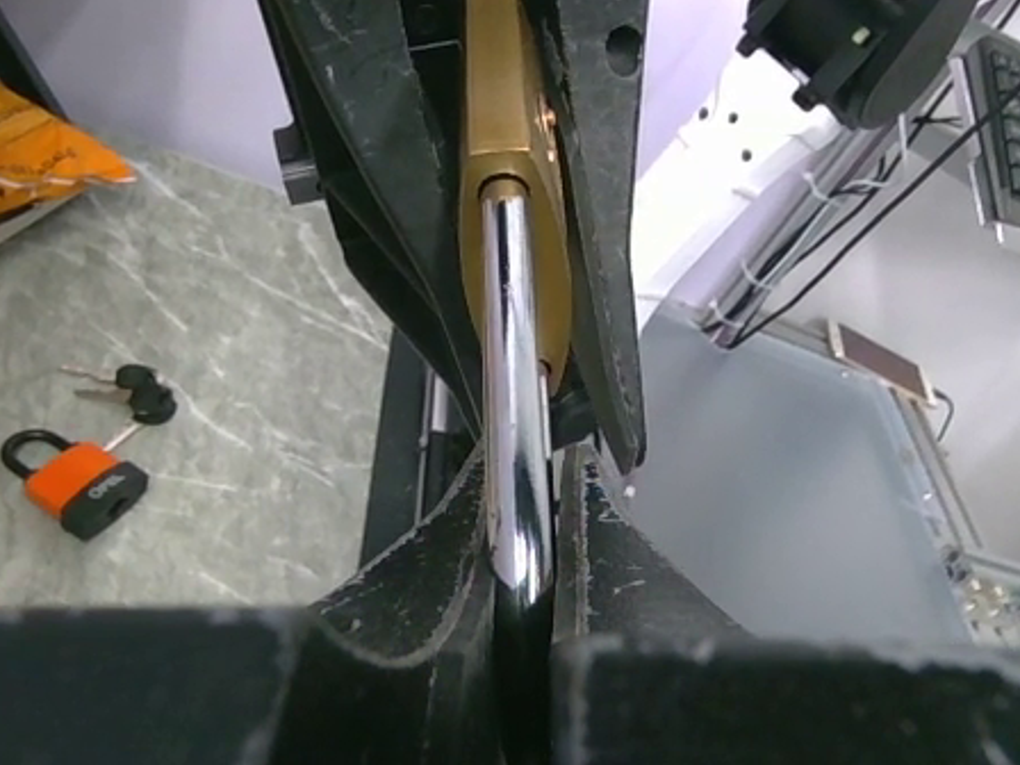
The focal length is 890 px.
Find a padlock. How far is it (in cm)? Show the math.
Pixel: (85, 488)
Endpoints: (41, 506), (94, 444)
Span in pixels = √((94 − 41)² + (506 − 444)²) = 82 px
Physical span ≈ 4.1 cm
Distance = focal length × physical span ÷ span in pixels = 890 × 4.1 ÷ 82 = 44.5 cm
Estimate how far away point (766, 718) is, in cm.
3.3
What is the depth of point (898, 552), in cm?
80.6
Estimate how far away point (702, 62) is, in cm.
75.6
